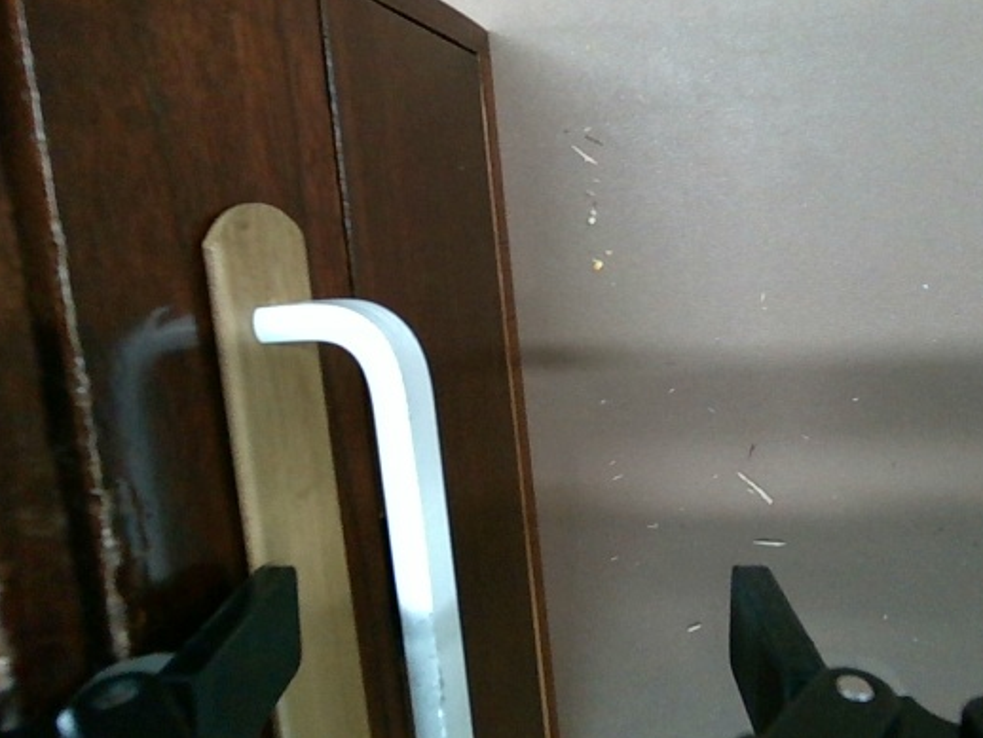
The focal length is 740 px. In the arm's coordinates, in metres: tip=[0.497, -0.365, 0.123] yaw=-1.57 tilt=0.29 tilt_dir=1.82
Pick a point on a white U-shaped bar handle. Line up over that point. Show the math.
White U-shaped bar handle: at (405, 477)
Where the gripper would land: (630, 420)
Gap right in the image ≈ -0.014 m
Gap up in the image ≈ 0.034 m (as if seen from straight overhead; perspective puts the point's pixel below the landing spot)
Image right, in the arm's axes = (cos(yaw), sin(yaw)) = (cos(-1.57), sin(-1.57)) = (0.001, -1.000)
Image up, in the arm's axes = (-sin(yaw), cos(yaw)) = (1.000, 0.001)
Move = gap right · image right + gap up · image up = -0.014 · (0.001, -1.000) + 0.034 · (1.000, 0.001) = (0.034, 0.014) m
New position = tip + move = (0.497, -0.365) + (0.034, 0.014) = (0.531, -0.351) m
Length of the move = √(0.034² + 0.014²) = 0.037 m
Lined up already (within 0.02 m)? 0.037 ≥ 0.02, so no
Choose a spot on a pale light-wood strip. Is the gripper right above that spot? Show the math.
Pale light-wood strip: at (287, 477)
Where the gripper would land: (630, 420)
Gap right in the image ≈ -0.043 m
Gap up in the image ≈ 0.030 m (as if seen from straight overhead; perspective puts the point's pixel below the landing spot)
Image right, in the arm's axes = (cos(yaw), sin(yaw)) = (cos(-1.57), sin(-1.57)) = (0.001, -1.000)
Image up, in the arm's axes = (-sin(yaw), cos(yaw)) = (1.000, 0.001)
Move = gap right · image right + gap up · image up = -0.043 · (0.001, -1.000) + 0.030 · (1.000, 0.001) = (0.030, 0.043) m
New position = tip + move = (0.497, -0.365) + (0.030, 0.043) = (0.527, -0.322) m
Length of the move = √(0.030² + 0.043²) = 0.052 m
Lined up (within 0.02 m)? 0.052 ≥ 0.02, so no
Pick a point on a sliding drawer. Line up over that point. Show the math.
Sliding drawer: at (160, 234)
Where the gripper would land: (630, 420)
Gap right in the image ≈ -0.049 m
Gap up in the image ≈ 0.082 m
Image right, in the arm's axes = (cos(yaw), sin(yaw)) = (cos(-1.57), sin(-1.57)) = (0.001, -1.000)
Image up, in the arm's axes = (-sin(yaw), cos(yaw)) = (1.000, 0.001)
Move = gap right · image right + gap up · image up = -0.049 · (0.001, -1.000) + 0.082 · (1.000, 0.001) = (0.082, 0.049) m
New position = tip + move = (0.497, -0.365) + (0.082, 0.049) = (0.579, -0.316) m
Length of the move = √(0.082² + 0.049²) = 0.096 m
Lined up already (within 0.02 m)? 0.096 ≥ 0.02, so no
